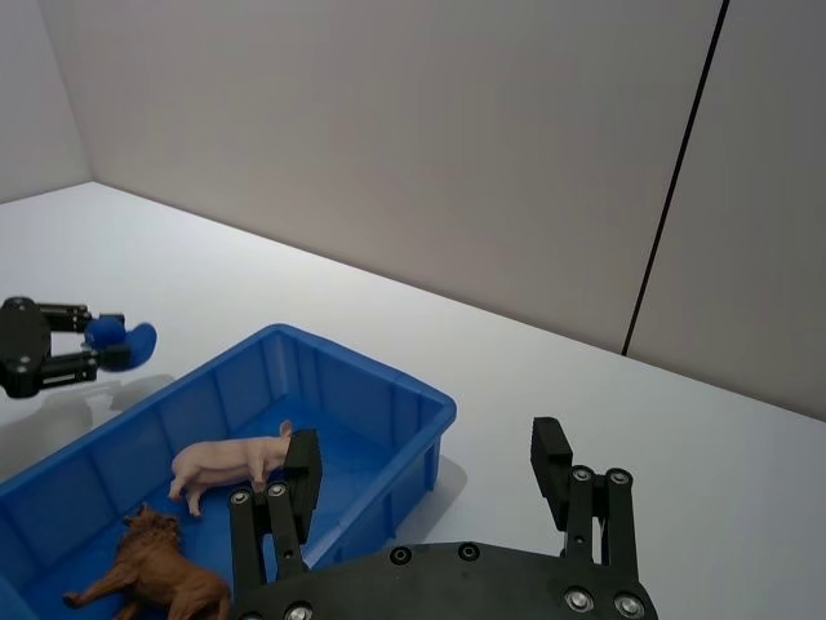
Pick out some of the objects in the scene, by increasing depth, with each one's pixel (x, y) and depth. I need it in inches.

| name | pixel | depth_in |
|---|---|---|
| brown toy lion | [149, 566] | 10.9 |
| pink toy pig | [200, 466] | 13.6 |
| blue plastic bin | [380, 428] | 15.6 |

